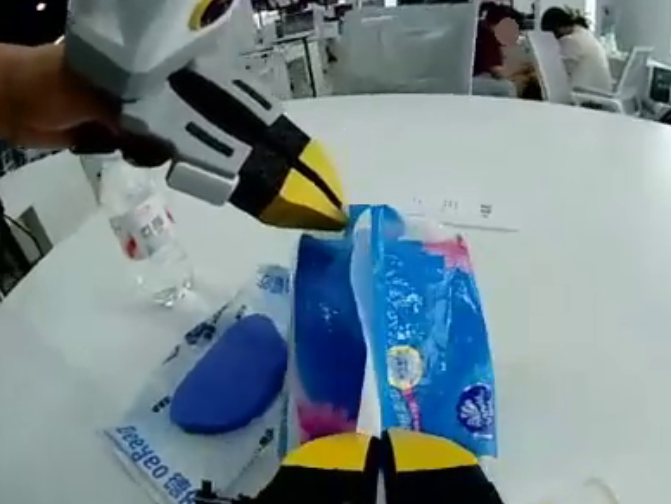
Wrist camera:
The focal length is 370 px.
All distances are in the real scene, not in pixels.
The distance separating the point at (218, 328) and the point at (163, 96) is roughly 0.176 m.
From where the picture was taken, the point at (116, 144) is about 0.141 m away.
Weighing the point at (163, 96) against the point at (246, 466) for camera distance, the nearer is the point at (163, 96).
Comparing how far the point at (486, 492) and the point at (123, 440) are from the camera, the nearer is the point at (486, 492).
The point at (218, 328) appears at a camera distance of 0.257 m.
